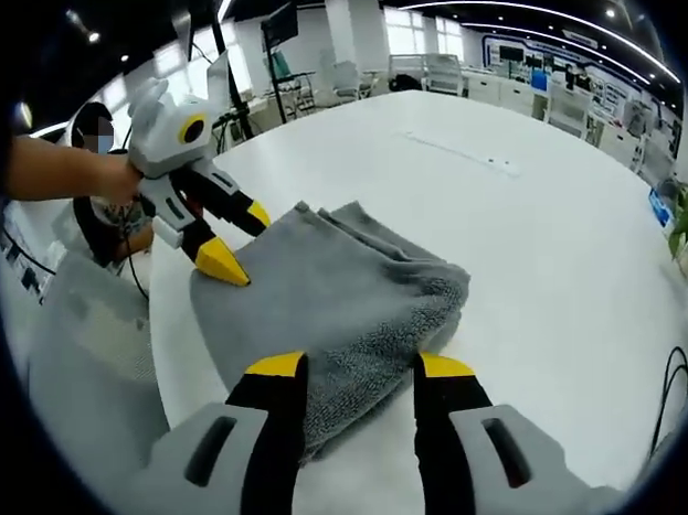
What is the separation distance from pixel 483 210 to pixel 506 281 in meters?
0.12

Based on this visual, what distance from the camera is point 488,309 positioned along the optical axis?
177 millimetres

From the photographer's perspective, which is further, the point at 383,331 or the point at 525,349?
the point at 525,349

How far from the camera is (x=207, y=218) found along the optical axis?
379 millimetres

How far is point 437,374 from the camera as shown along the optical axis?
83 mm

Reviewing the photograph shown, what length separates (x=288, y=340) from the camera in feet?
0.46

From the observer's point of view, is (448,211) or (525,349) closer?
(525,349)

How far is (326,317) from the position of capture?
5.56 inches

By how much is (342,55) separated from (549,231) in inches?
174.98

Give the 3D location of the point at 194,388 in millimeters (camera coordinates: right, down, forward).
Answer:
(-149, 131, 170)

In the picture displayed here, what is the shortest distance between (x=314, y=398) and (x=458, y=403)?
7.3 cm

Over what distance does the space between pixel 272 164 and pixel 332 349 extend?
18.34 inches

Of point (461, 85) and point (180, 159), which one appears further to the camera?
point (461, 85)

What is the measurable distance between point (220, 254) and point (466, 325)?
213 millimetres

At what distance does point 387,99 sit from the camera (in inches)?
31.46

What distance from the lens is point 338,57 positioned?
302.0 centimetres

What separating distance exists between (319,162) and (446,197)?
0.843 feet

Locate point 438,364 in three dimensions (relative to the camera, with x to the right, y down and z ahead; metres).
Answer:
(0.042, 0.048, 0.091)

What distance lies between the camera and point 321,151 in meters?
0.47

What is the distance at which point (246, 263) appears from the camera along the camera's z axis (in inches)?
7.62

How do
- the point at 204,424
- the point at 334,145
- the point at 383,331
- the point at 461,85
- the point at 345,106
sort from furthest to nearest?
the point at 461,85 → the point at 345,106 → the point at 334,145 → the point at 383,331 → the point at 204,424

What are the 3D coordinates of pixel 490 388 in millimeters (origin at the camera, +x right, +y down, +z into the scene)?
(111, 102, 132)

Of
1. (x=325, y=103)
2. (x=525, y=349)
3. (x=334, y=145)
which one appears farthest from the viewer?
(x=325, y=103)
